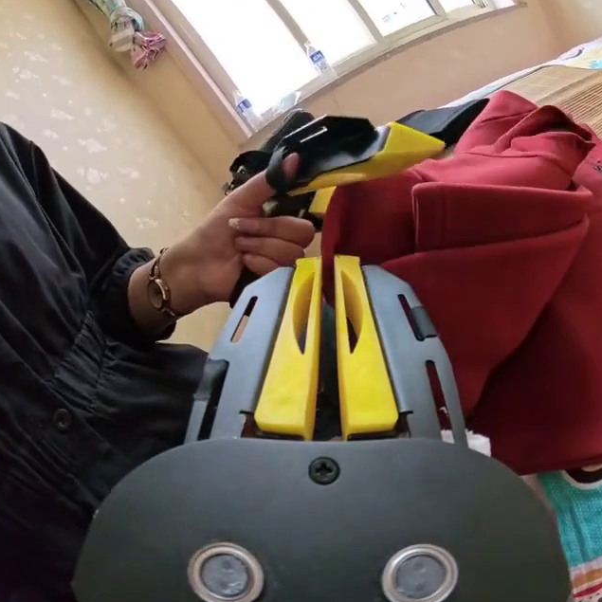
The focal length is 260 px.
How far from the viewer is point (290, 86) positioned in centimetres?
123.6

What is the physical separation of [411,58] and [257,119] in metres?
0.984

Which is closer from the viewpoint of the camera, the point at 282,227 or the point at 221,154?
the point at 282,227

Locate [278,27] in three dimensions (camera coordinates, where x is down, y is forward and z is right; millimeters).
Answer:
(-1578, 1018, -174)

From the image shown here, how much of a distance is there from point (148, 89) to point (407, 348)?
6.713ft

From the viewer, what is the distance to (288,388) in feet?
0.234

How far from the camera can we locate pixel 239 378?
2.90 inches

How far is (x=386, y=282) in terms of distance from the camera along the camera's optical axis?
3.87 inches

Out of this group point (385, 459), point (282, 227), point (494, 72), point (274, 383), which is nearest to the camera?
point (385, 459)

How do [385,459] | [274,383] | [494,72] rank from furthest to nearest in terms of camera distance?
1. [494,72]
2. [274,383]
3. [385,459]

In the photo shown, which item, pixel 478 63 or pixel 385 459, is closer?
pixel 385 459

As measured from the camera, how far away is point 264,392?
0.232 ft

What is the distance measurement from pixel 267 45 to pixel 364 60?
23.30 inches

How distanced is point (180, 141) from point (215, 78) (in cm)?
46.7

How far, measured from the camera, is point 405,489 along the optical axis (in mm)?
43

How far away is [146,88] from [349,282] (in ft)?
6.625

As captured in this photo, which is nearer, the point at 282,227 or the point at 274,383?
the point at 274,383

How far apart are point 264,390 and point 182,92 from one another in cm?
188.8

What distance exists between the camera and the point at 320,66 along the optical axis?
3.675 feet

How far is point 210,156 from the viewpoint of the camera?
1.485m

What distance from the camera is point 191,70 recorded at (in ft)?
3.705

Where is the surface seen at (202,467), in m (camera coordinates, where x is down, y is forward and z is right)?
(0.036, 0.050, -0.021)

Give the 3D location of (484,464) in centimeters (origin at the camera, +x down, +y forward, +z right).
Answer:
(3.7, 4.4, 3.9)
